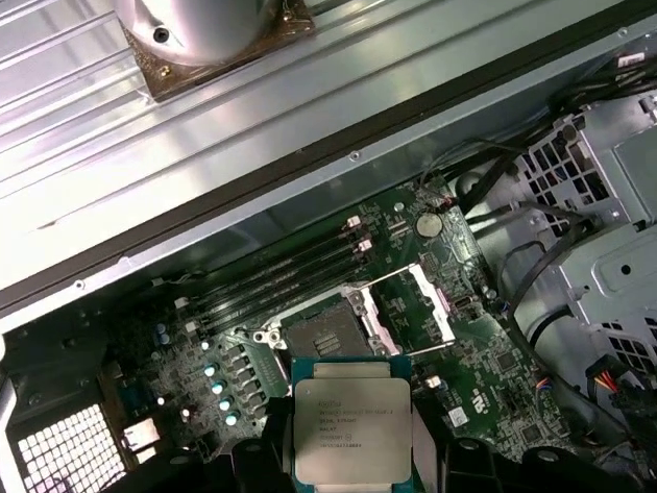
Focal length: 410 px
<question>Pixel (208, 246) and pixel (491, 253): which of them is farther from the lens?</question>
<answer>pixel (491, 253)</answer>
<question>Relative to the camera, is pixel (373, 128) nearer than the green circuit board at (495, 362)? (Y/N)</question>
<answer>Y</answer>
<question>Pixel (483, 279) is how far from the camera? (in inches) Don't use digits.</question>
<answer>thirteen inches</answer>
